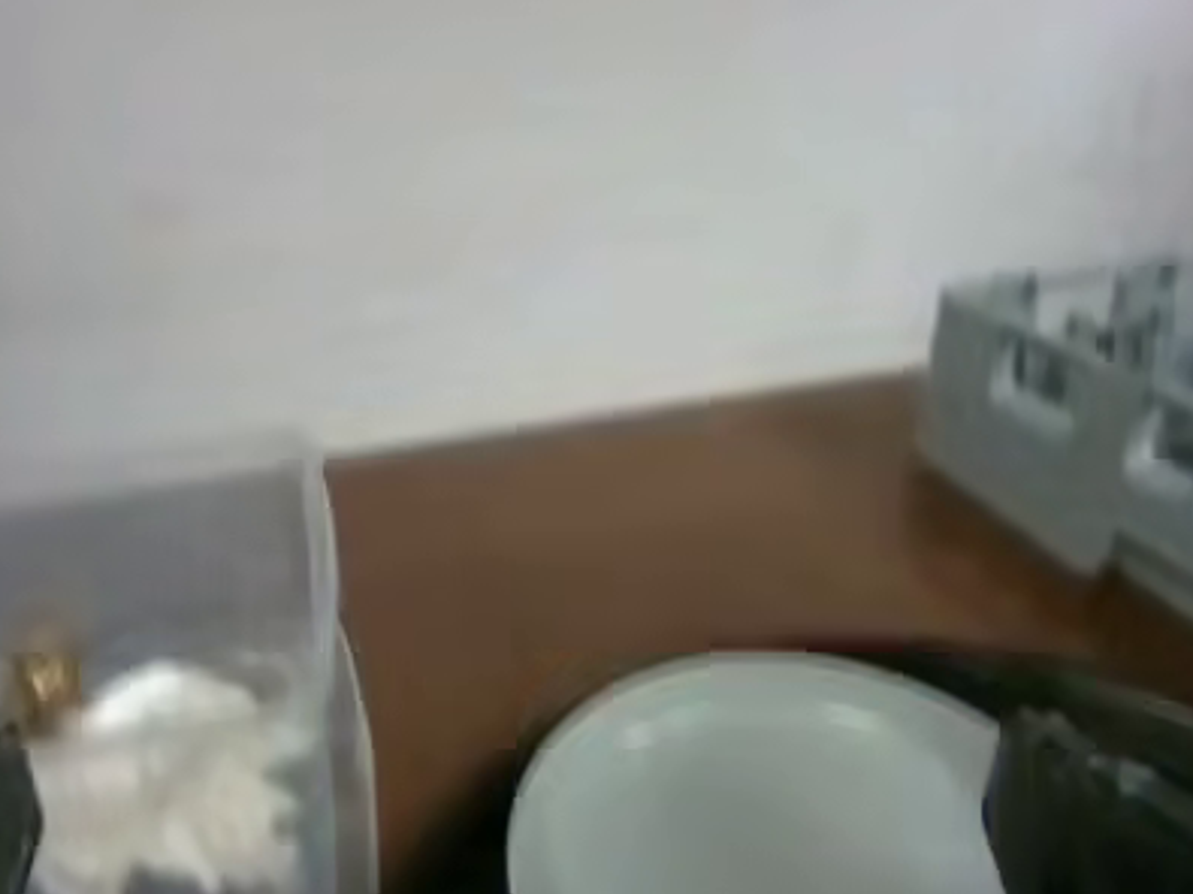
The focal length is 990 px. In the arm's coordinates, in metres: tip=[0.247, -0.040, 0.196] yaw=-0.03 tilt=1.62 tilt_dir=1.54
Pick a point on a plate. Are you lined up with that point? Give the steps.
Plate: pixel (762, 816)
Where the gripper would land if lowered straight down: below the picture
Gap right in the picture ≈ 0.076 m
Gap up in the picture ≈ 0.185 m
Picture right, in the arm's axes = (cos(yaw), sin(yaw)) = (cos(-0.03), sin(-0.03)) = (1.000, -0.030)
Picture up, in the arm's axes = (-sin(yaw), cos(yaw)) = (0.030, 1.000)
Move = gap right · picture right + gap up · picture up = 0.076 · (1.000, -0.030) + 0.185 · (0.030, 1.000) = (0.082, 0.183) m
Target = tip + move = (0.247, -0.040) + (0.082, 0.183) = (0.329, 0.143) m
Length of the move = √(0.082² + 0.183²) = 0.201 m
Lined up (within 0.02 m)? 0.201 ≥ 0.02, so no
